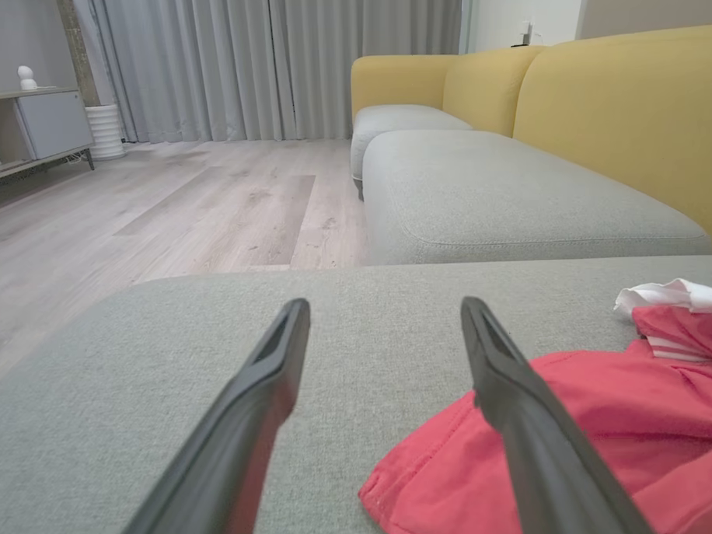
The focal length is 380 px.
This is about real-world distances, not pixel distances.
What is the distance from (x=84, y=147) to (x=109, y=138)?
375 millimetres

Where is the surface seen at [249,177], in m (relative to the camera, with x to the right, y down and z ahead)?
(-0.619, -0.523, 2.303)

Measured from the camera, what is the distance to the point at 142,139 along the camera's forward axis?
3458 mm

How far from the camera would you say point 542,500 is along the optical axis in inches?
2.27

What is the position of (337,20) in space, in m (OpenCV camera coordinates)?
(-0.146, -2.006, 3.154)

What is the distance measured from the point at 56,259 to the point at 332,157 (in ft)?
6.033

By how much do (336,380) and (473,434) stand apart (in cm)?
9.9

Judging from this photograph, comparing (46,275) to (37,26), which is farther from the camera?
(37,26)

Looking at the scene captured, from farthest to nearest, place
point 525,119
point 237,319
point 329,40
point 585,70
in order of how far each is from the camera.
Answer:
point 329,40 → point 525,119 → point 585,70 → point 237,319

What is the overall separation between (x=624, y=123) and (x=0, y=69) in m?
3.048

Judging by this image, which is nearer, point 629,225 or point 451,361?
point 451,361

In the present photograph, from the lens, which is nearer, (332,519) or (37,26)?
(332,519)

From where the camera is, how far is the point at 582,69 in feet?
3.427

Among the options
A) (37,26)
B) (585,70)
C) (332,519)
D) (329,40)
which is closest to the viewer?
(332,519)

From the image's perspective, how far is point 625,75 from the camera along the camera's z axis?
870 mm

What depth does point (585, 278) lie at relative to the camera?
0.368 metres

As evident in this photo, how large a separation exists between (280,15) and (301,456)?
3.649 m

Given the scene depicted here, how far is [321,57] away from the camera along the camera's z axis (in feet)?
10.699

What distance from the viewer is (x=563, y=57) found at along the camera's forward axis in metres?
1.170

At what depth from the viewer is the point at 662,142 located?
2.469 feet

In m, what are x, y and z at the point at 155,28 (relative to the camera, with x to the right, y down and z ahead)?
(-1.584, -1.887, 3.121)

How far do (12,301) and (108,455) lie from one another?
1.219 meters

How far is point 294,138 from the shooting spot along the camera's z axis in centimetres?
353.0
